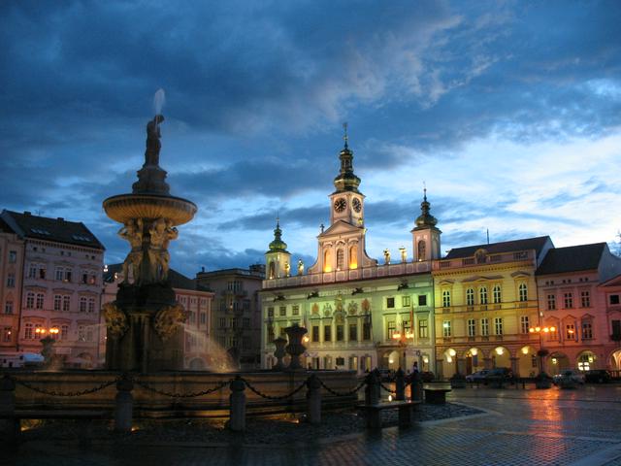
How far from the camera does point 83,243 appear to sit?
61250mm

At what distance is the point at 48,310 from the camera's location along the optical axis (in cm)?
5759

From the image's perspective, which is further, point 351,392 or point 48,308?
point 48,308

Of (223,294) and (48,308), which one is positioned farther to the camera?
(223,294)

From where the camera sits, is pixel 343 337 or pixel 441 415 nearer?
pixel 441 415

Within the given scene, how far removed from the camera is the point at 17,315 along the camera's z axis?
5528cm

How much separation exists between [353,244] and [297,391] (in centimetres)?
5128

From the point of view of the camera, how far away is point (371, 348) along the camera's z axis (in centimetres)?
6481

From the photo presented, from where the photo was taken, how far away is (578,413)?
64.0 feet

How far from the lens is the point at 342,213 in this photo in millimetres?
71188

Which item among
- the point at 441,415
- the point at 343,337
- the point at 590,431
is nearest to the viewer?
the point at 590,431

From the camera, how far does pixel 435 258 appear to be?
6425cm

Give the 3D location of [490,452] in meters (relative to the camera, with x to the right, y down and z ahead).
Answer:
(3.07, 3.75, 11.90)

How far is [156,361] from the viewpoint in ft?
63.8

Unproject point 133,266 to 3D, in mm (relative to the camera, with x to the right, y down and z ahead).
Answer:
(-5289, 1000, 20828)

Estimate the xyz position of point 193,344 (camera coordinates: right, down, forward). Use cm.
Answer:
(-1146, 1089, 6838)

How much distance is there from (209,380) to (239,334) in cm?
6262

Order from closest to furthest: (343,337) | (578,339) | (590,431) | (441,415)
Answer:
(590,431)
(441,415)
(578,339)
(343,337)

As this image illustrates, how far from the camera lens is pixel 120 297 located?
20.1 m

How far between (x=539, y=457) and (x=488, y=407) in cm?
1131

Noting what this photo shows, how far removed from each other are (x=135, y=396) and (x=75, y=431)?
1.99 metres

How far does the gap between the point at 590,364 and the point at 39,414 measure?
47.6m

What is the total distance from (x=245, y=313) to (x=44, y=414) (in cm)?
6733
